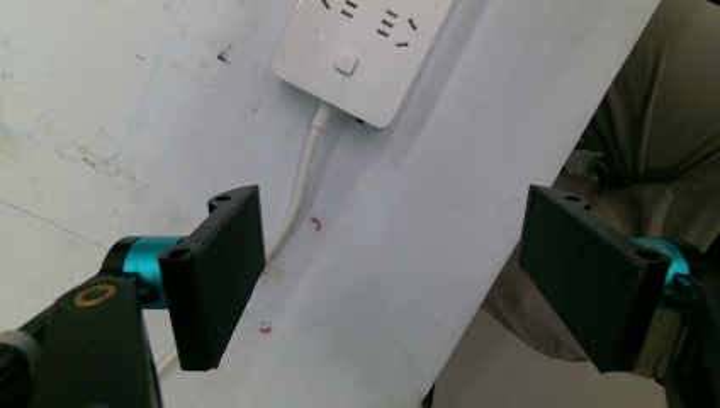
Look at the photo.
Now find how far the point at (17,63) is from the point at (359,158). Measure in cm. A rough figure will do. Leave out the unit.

25

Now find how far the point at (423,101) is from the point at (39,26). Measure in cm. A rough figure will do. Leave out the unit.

27

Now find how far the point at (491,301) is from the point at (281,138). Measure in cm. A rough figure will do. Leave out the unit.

35

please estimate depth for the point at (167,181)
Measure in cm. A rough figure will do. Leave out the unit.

27

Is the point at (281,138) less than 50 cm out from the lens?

yes

